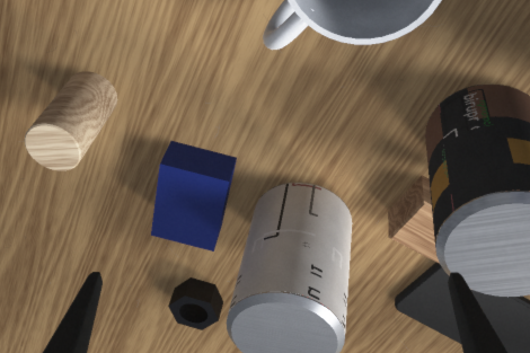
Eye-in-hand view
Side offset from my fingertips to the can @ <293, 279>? right by 0.012 metres
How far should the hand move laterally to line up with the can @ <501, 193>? right by 0.109 metres
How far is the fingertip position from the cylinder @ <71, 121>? 0.280 metres
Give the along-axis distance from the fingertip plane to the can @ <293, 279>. 0.152 metres
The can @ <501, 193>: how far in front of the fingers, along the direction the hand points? 0.132 metres
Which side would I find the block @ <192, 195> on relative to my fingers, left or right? left
